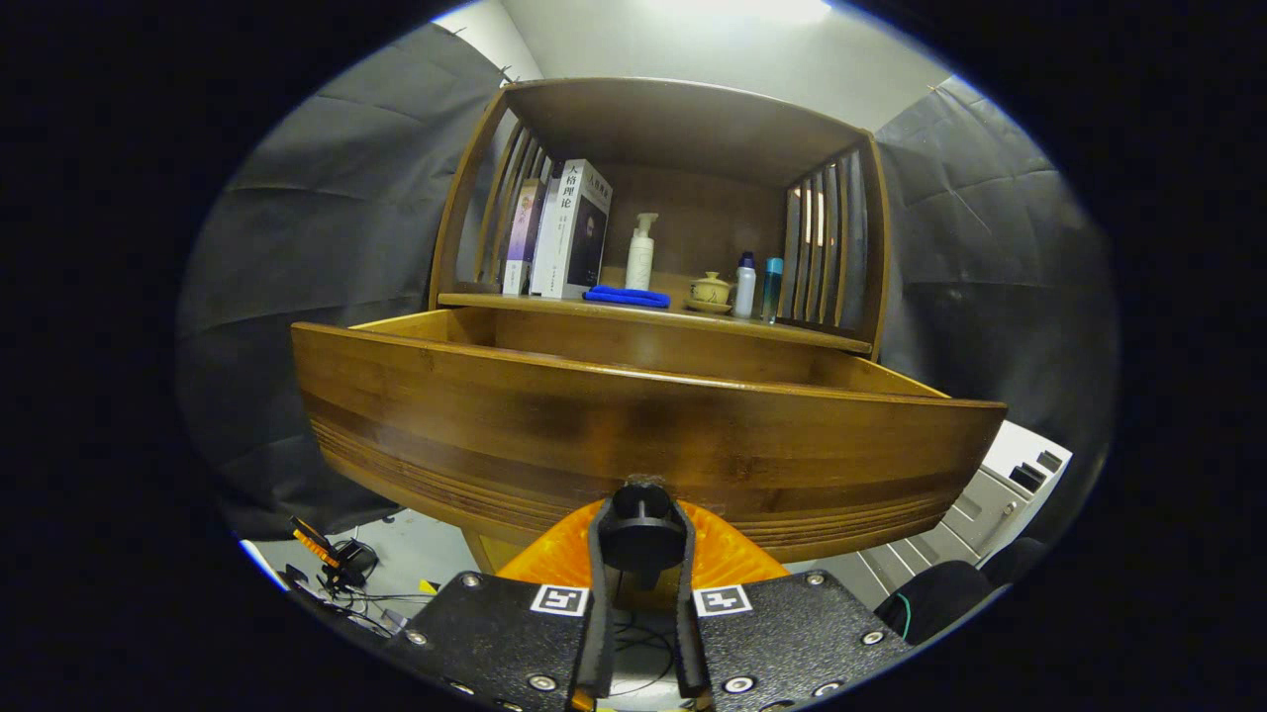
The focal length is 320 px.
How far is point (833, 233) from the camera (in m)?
0.416
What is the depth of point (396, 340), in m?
0.135
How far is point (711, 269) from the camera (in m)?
0.649
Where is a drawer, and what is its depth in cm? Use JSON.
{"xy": [495, 411], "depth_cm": 14.1}
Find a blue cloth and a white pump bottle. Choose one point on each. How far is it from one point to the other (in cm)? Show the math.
Blue cloth: at (605, 293), depth ≈ 52.1 cm
White pump bottle: at (639, 245), depth ≈ 53.4 cm
Difference across the image ≈ 12.0 cm
Depth difference = 53.4 - 52.1 = 1.3 cm
Distance = √(difference across the image² + depth difference²) = √(12.0² + 1.3²) = 12.1 cm
